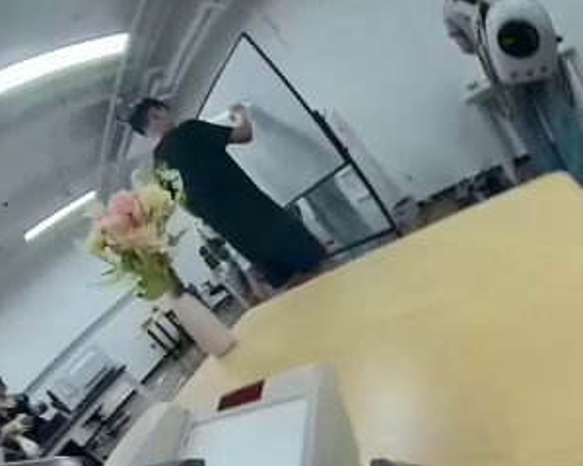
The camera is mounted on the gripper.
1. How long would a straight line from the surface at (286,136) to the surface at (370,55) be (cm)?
162 cm
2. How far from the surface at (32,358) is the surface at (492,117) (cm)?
697 cm
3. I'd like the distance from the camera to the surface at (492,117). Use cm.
222 cm
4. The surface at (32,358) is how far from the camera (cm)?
374 cm
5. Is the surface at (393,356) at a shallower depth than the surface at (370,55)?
yep
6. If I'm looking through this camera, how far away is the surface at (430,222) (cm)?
253 cm
